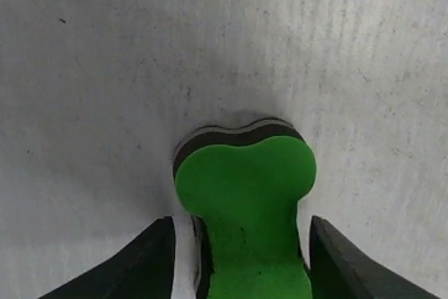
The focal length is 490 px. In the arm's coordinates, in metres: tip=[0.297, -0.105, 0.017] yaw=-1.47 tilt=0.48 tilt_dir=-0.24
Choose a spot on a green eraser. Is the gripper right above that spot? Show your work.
Green eraser: pixel (247, 178)
Going straight down, the gripper lands at: (241, 229)
Offset right in the image ≈ 0.000 m
Offset up in the image ≈ 0.022 m
Image right, in the arm's axes = (cos(yaw), sin(yaw)) = (cos(-1.47), sin(-1.47)) = (0.101, -0.995)
Image up, in the arm's axes = (-sin(yaw), cos(yaw)) = (0.995, 0.101)
Move = offset right × image right + offset up × image up = 0.000 × (0.101, -0.995) + 0.022 × (0.995, 0.101) = (0.022, 0.002) m
New position = tip + move = (0.297, -0.105) + (0.022, 0.002) = (0.319, -0.103) m
Distance to move = √(0.022² + 0.002²) = 0.022 m
Lined up (within 0.02 m)? 0.022 ≥ 0.02, so no
